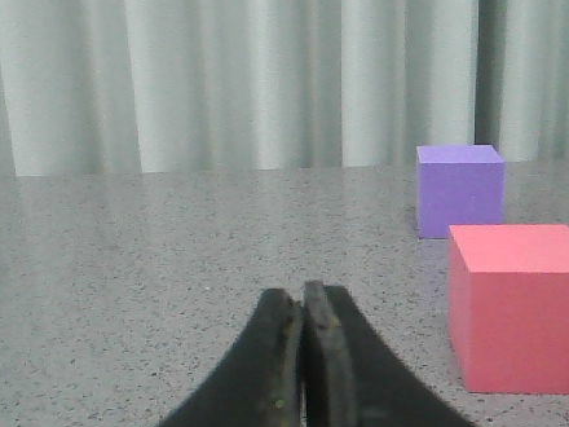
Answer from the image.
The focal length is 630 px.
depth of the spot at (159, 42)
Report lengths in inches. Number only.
27.0
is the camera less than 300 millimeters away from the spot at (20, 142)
No
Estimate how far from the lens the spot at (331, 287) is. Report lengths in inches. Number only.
4.7
